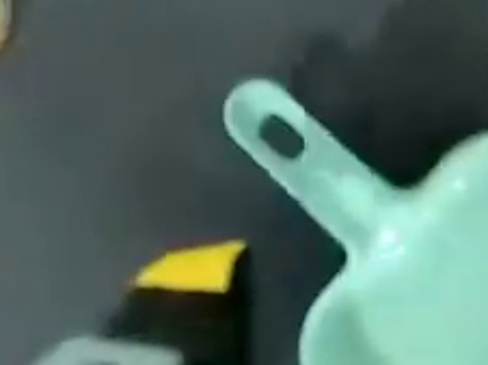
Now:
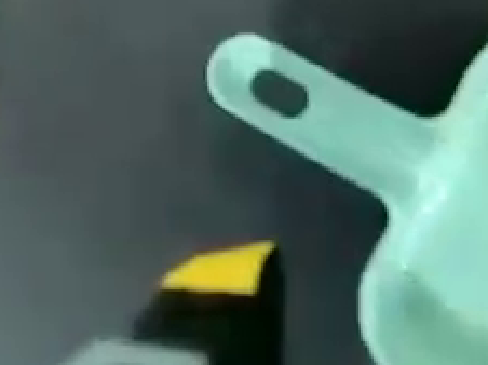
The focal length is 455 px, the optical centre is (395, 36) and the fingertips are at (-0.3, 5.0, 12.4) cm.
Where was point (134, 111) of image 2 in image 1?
[139, 107]
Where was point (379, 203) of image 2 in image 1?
[341, 248]
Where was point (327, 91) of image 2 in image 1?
[320, 145]
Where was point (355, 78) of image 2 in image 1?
[346, 140]
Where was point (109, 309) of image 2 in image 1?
[65, 279]
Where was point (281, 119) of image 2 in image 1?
[277, 159]
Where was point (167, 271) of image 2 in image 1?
[140, 267]
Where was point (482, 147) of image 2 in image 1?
[442, 225]
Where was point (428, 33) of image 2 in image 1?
[418, 116]
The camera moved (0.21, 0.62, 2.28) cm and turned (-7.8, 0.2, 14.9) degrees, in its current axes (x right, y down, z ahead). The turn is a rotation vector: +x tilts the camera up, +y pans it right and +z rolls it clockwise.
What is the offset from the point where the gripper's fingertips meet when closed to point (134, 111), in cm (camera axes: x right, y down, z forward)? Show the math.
Same point in image 1: (139, 107)
Lens distortion: too large to triangulate
Depth ≈ 19.8 cm
Right of the camera ≈ -13.0 cm
Down from the camera ≈ 3.8 cm
From the fingertips = (right, down, depth) - fingertips = (-13.0, 3.8, 19.8) - (-0.3, 5.0, 12.4) = (-12.7, -1.2, 7.4) cm
Would closing now pinch that exact spot? no
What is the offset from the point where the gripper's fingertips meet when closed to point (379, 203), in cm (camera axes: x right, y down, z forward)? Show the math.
Same point in image 1: (341, 248)
Lens distortion: too large to triangulate
Depth ≈ 16.1 cm
Right of the camera ≈ -0.6 cm
Down from the camera ≈ 6.2 cm
From the fingertips = (right, down, depth) - fingertips = (-0.6, 6.2, 16.1) - (-0.3, 5.0, 12.4) = (-0.3, 1.2, 3.7) cm
Would closing now pinch that exact spot? no
